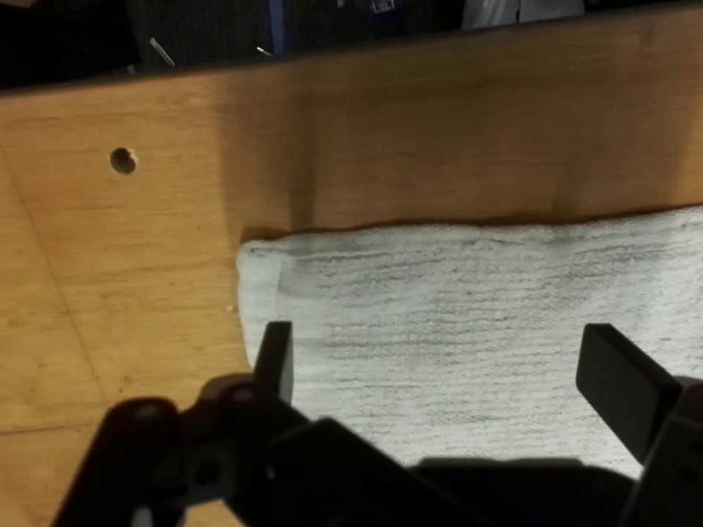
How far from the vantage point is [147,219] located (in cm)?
20.5

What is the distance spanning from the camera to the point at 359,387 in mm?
240

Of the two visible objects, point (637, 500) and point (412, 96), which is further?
point (412, 96)

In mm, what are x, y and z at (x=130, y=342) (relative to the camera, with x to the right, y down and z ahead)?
(-96, 34, 230)

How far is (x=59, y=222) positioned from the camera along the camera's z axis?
8.12 inches

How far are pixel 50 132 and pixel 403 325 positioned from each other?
15.3 centimetres

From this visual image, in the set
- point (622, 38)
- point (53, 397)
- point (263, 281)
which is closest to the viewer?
point (622, 38)

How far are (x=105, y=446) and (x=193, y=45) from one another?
114.2 centimetres

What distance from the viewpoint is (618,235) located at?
8.04 inches

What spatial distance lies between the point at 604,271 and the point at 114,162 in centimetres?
19.0

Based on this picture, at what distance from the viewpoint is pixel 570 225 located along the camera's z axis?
203 mm

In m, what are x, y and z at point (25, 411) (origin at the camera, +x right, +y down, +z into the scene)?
(-0.151, 0.069, 0.245)

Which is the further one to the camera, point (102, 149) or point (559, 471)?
point (102, 149)

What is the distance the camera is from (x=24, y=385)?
0.784 feet

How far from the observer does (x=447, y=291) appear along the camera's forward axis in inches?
8.50

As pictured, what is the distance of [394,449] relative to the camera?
9.94 inches

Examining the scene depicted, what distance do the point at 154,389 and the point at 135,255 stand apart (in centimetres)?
6.7

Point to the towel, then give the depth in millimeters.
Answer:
[488, 293], 216 millimeters
